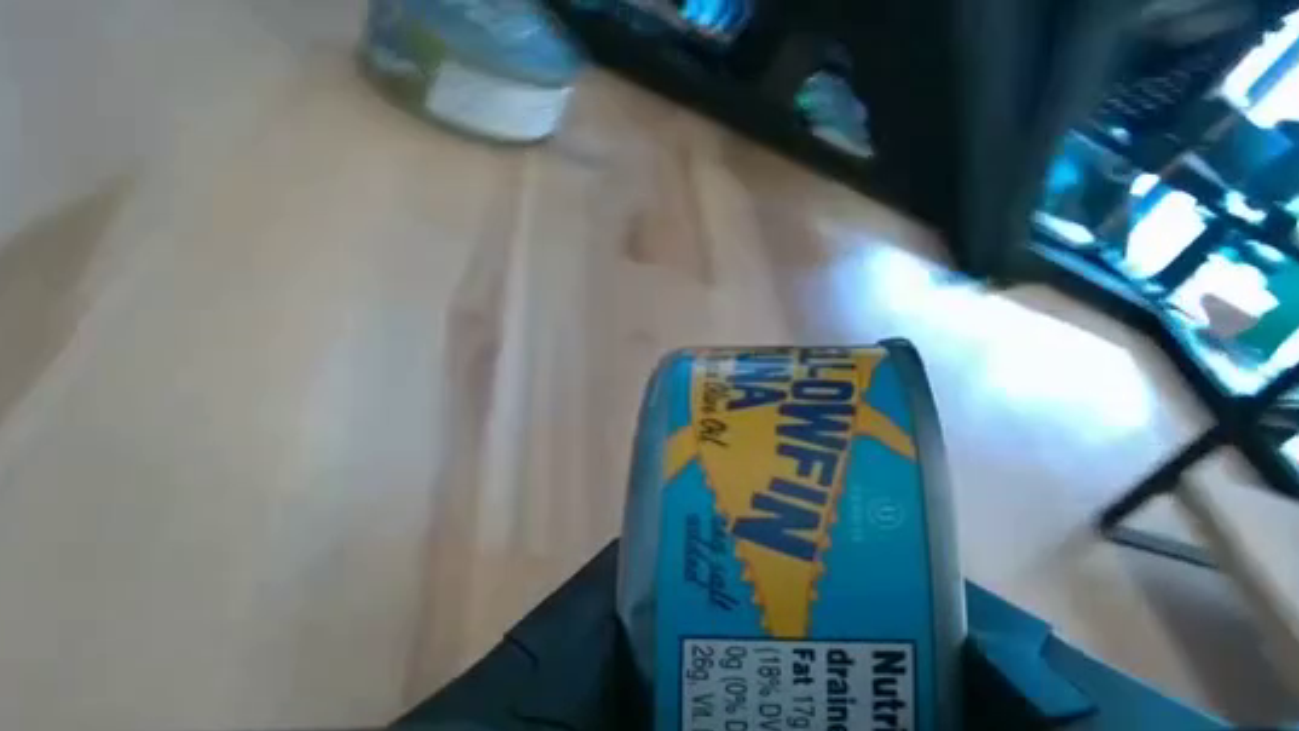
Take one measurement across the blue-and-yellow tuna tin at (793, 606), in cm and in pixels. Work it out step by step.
Actual span ≈ 3.3 cm
Endpoints: (618, 606), (963, 606)
Span in the image = 963 − 618 = 345 px
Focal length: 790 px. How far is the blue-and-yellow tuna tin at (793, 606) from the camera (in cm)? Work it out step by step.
Distance from the camera = focal length × actual span ÷ span in the image = 790 × 3.3 ÷ 345 = 7.6 cm
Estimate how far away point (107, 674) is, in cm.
13.2
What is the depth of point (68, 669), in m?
0.13
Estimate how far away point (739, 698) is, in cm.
7.2
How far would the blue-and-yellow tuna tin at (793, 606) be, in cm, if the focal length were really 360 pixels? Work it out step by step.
Distance from the camera = focal length × actual span ÷ span in the image = 360 × 3.3 ÷ 345 = 3.4 cm
